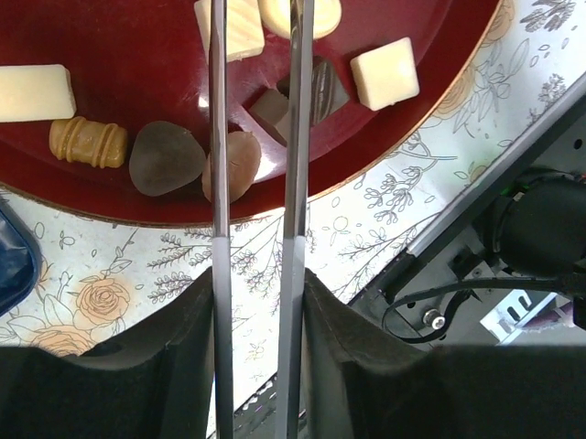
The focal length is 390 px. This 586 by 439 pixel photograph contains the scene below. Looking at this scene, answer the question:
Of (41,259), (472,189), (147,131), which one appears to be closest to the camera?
(147,131)

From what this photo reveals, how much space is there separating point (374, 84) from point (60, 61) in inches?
5.59

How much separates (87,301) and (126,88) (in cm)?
11.2

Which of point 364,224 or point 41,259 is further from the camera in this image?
point 364,224

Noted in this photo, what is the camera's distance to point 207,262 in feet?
0.707

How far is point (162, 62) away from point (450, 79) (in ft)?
0.452

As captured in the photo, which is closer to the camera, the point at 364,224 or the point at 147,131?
the point at 147,131

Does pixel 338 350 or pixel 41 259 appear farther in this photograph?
pixel 41 259

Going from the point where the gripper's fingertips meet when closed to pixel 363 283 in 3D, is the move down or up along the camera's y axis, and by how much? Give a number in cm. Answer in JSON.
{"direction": "down", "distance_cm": 2.0}

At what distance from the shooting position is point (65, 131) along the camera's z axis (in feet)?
0.519

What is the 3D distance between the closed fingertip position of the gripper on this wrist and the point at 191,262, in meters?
0.077

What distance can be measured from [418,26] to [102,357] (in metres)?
0.212

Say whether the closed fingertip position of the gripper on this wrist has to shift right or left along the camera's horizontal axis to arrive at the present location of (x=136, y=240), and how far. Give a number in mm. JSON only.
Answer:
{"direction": "left", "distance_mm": 69}

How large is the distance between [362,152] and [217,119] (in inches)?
4.14

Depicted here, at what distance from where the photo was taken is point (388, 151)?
0.649 feet

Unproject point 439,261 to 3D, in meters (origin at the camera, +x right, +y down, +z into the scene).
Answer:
(0.091, 0.026, 0.253)

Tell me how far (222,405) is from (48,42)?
0.160m

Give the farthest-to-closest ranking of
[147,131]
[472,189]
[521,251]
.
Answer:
[472,189], [521,251], [147,131]

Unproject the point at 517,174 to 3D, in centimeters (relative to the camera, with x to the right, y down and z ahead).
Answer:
(13.7, -2.8, 25.1)

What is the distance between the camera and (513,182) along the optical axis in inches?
9.84

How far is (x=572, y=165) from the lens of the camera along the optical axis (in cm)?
26.0

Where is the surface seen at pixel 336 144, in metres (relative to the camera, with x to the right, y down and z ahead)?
(0.023, -0.040, 0.213)

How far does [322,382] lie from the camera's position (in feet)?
0.288

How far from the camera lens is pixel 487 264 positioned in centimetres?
26.1

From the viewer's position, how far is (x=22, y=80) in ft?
0.480

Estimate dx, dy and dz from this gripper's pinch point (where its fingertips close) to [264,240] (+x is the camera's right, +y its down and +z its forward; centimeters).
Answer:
(-0.4, -0.8, 7.3)

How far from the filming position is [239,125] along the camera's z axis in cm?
19.3
